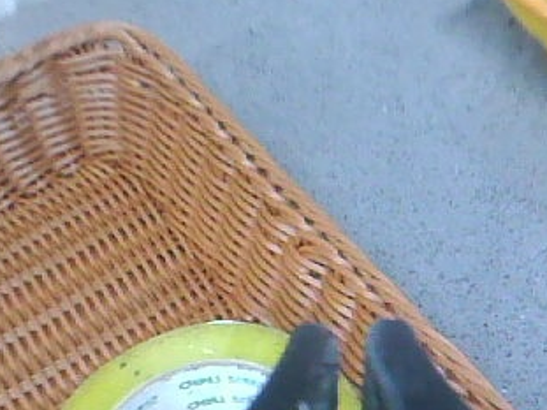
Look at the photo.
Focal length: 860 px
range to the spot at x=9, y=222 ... 42.5 centimetres
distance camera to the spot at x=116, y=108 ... 43.2 centimetres
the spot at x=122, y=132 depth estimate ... 43.4 centimetres
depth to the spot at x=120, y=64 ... 42.1 centimetres
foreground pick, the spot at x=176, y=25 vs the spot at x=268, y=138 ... The spot at x=268, y=138
